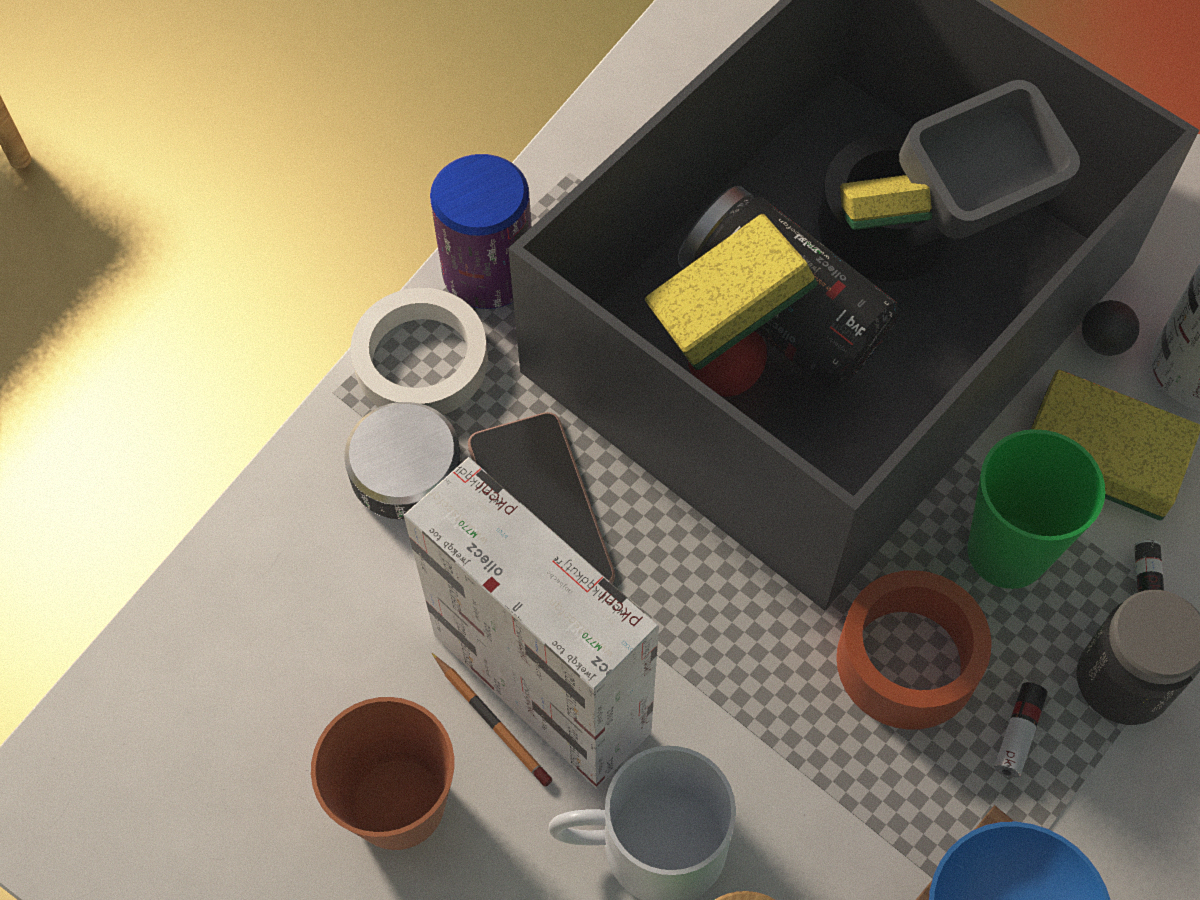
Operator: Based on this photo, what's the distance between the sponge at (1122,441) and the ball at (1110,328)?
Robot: 0.09 metres
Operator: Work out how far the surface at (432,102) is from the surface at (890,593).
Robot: 1.25 metres
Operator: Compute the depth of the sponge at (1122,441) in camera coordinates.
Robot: 1.24 metres
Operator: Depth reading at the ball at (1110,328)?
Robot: 1.28 metres
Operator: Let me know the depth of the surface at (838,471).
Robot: 1.26 metres
